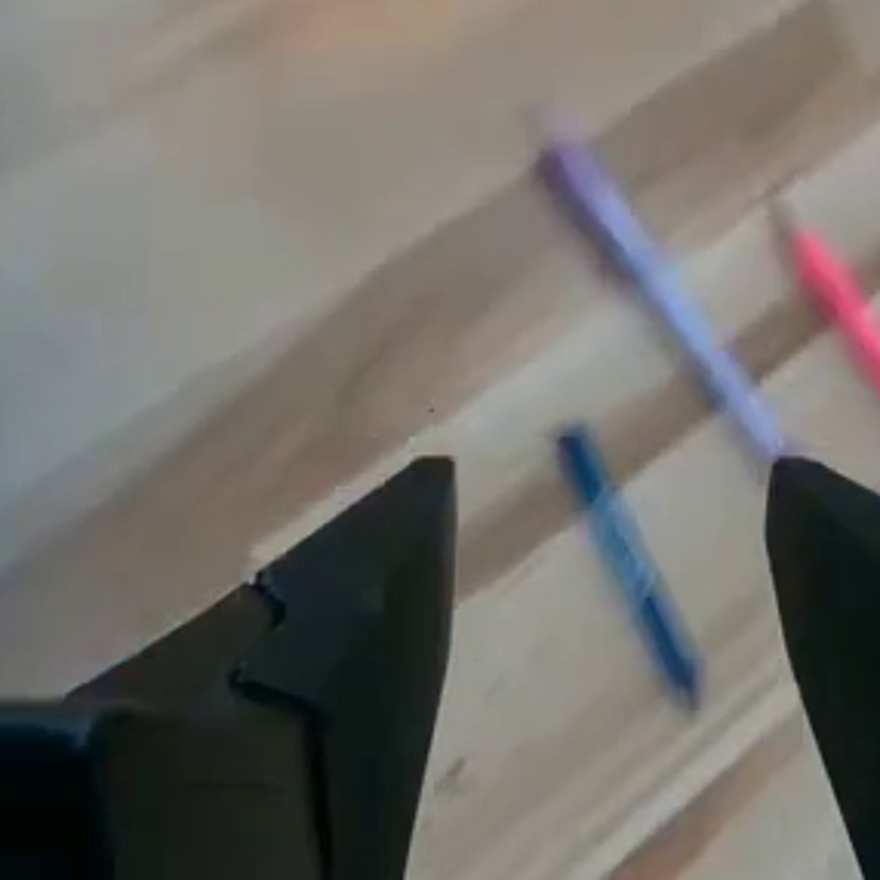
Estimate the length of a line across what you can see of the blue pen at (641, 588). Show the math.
True size ~ 8.9 cm
Opposite edges: (567, 432), (697, 704)
Size in the image = sqrt((697 - 567)**2 + (704 - 432)**2) = 301 px
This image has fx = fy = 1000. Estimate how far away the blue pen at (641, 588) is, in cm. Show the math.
Distance from the camera = focal length * true size / size in the image = 1000 * 8.9 / 301 = 29.6 cm
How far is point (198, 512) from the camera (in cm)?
25.0
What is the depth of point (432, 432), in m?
0.27
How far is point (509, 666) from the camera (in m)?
0.27
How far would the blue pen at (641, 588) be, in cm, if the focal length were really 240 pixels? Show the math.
Distance from the camera = focal length * true size / size in the image = 240 * 8.9 / 301 = 7.1 cm
